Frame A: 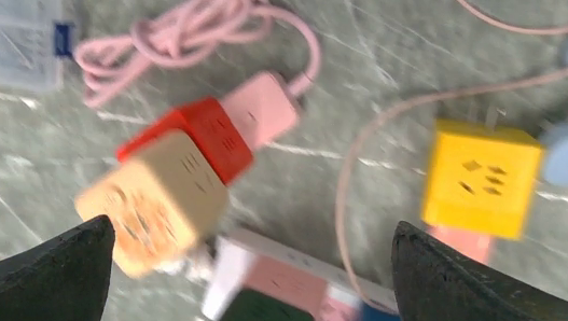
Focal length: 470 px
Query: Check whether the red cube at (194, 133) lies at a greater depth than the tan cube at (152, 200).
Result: yes
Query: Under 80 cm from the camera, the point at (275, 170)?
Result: yes
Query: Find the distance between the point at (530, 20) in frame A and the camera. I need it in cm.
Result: ~30.5 cm
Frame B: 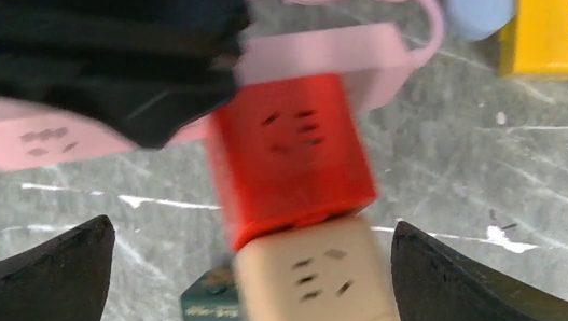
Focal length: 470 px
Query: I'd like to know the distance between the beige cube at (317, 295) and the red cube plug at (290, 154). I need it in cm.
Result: ~5.4 cm
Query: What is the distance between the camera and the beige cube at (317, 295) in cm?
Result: ~17.1 cm
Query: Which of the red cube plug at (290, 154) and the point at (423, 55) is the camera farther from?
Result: the point at (423, 55)
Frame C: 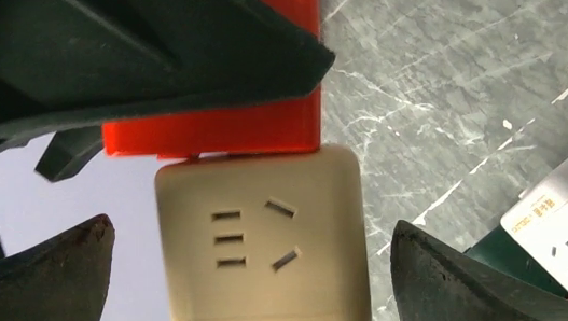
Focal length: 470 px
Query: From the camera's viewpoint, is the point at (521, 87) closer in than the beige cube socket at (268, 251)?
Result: no
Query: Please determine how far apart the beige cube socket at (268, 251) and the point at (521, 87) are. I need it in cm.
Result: ~23.7 cm
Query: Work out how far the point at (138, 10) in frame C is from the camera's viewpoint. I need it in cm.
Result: ~10.8 cm
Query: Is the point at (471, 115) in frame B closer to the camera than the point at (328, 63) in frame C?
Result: no
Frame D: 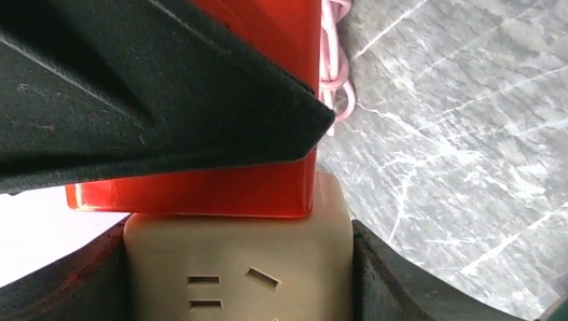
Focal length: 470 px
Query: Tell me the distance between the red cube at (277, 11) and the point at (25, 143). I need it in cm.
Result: ~5.8 cm
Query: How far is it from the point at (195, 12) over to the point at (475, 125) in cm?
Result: ~27.8 cm
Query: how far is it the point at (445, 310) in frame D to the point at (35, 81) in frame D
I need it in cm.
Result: ~8.7 cm
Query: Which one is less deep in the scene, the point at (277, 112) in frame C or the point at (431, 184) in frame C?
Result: the point at (277, 112) in frame C
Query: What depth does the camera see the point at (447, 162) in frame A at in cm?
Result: ~28.1 cm
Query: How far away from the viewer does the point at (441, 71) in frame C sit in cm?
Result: ~34.6 cm
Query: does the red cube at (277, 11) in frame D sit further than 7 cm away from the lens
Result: yes
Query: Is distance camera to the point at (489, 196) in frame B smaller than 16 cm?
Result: no
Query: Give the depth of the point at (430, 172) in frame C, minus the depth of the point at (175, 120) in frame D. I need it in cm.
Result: 31.6 cm
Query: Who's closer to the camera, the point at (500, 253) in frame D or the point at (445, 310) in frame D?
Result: the point at (445, 310) in frame D
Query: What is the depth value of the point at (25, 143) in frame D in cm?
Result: ~9.3 cm
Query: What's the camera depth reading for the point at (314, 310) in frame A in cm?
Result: ~30.5 cm
